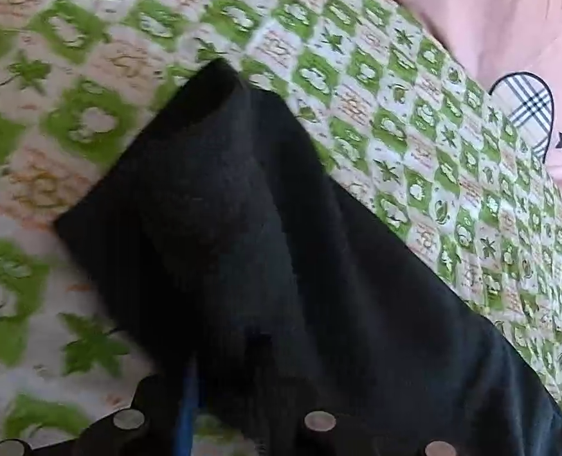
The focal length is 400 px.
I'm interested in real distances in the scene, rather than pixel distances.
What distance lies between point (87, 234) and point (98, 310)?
32 mm

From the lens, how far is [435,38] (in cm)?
46.2

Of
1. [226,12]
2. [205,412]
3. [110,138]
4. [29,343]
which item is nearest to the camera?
[29,343]

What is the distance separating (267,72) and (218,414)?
0.233 m

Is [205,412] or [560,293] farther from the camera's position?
[560,293]

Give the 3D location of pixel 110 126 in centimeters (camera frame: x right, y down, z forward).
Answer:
(-8.6, -5.3, 18.4)

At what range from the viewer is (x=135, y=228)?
15.6 cm

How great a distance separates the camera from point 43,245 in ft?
0.460

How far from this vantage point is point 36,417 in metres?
0.110

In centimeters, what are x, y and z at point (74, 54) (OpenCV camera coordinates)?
(-11.4, -10.0, 18.7)

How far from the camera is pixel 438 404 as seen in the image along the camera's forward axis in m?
0.221

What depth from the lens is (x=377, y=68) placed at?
0.362m

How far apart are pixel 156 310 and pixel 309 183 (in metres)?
0.108

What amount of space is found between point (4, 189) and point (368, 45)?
1.156ft

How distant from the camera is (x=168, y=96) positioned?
215 mm

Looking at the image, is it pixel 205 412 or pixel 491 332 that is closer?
pixel 205 412

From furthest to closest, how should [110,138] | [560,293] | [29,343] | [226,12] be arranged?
[560,293] → [226,12] → [110,138] → [29,343]

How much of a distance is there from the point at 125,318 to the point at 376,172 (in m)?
0.220

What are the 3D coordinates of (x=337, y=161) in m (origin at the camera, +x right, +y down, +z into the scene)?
(0.040, -0.047, 0.275)

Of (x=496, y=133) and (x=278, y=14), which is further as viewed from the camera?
(x=496, y=133)

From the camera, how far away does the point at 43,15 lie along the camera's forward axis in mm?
182

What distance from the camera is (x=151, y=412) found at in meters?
0.076

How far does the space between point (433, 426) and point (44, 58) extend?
0.315 meters
